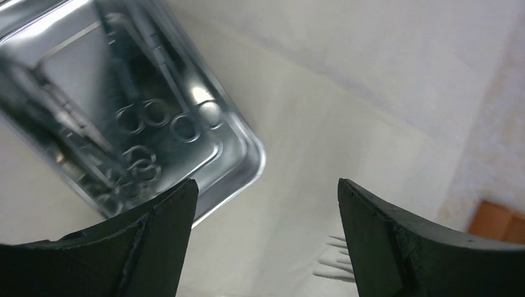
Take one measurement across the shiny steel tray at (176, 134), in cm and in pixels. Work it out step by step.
Actual size ~ 18.0 cm
Opposite edges: (39, 152), (193, 47)
Size in the image = sqrt((193 - 39)**2 + (152 - 47)**2) = 186 px
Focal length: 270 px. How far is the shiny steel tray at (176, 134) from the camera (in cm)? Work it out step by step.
Distance = focal length * actual size / size in the image = 270 * 18.0 / 186 = 26.1 cm
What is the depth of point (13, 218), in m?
0.255
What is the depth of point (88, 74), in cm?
25.4
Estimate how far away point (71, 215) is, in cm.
27.1
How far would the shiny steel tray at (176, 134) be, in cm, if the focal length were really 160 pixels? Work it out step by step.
Distance = focal length * actual size / size in the image = 160 * 18.0 / 186 = 15.5 cm
